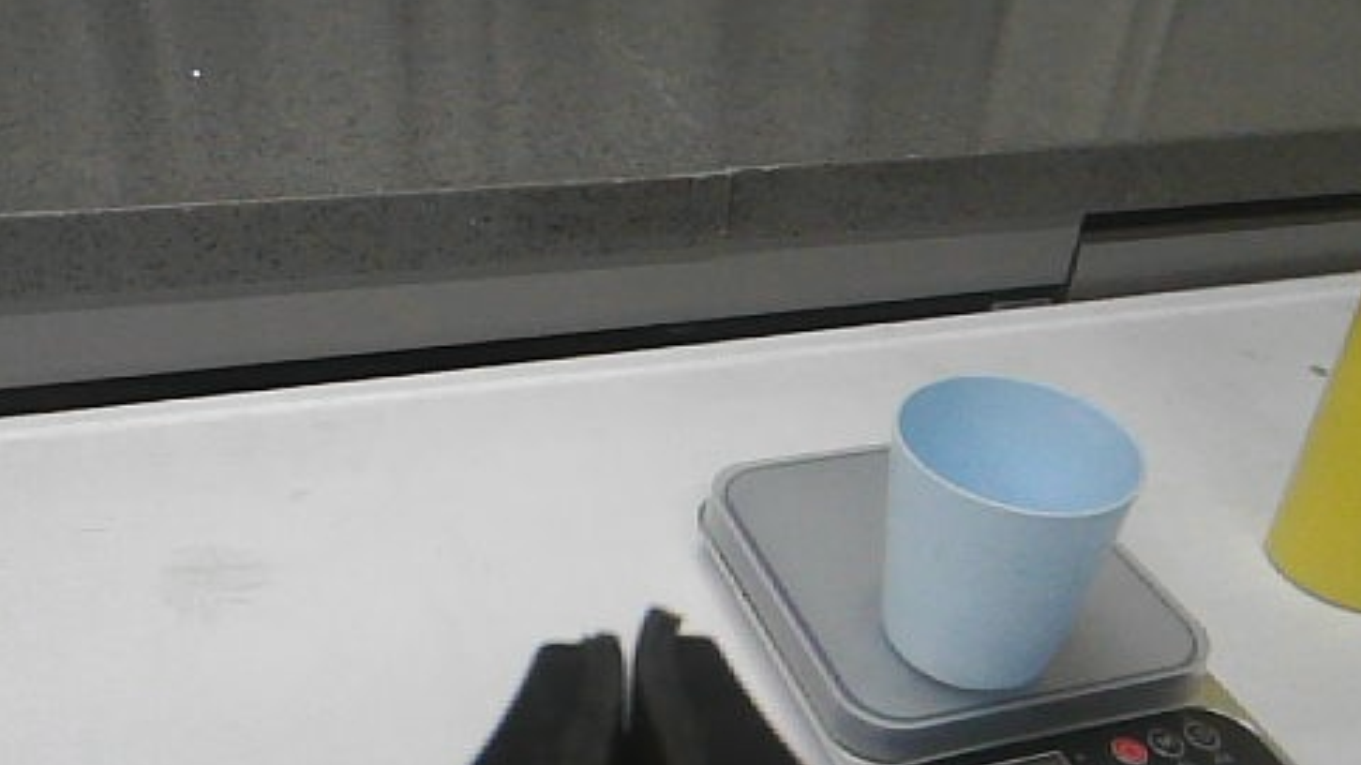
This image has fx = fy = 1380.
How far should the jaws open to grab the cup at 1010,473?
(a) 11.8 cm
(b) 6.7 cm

(b) 6.7 cm

